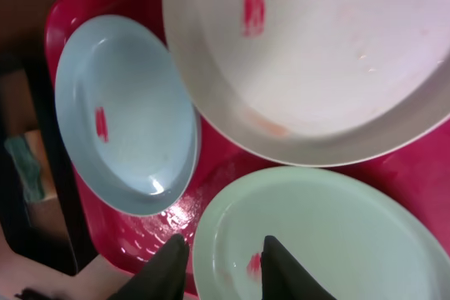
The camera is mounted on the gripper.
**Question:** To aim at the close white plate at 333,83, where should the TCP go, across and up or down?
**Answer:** Right 6.9 cm and up 3.8 cm

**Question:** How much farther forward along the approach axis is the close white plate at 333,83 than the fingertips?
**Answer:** 9.8 cm

